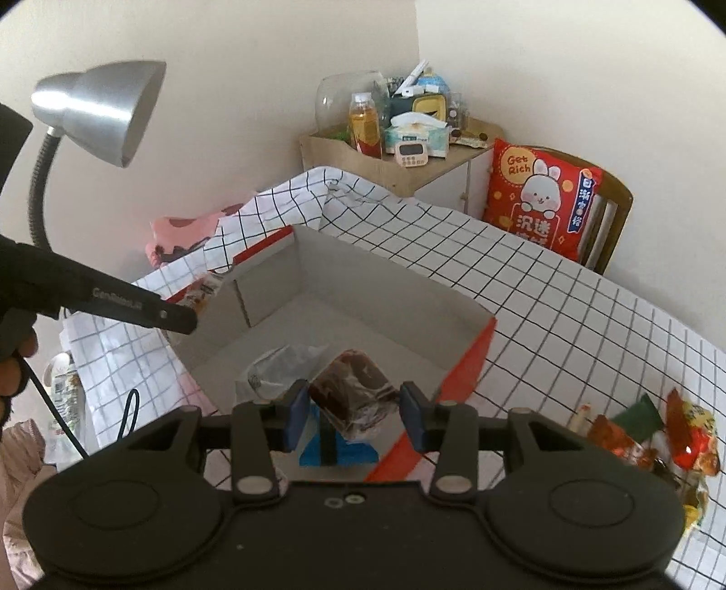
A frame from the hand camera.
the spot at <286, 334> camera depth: 41.9 cm
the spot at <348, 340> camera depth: 40.2 cm
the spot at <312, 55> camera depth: 67.6 cm
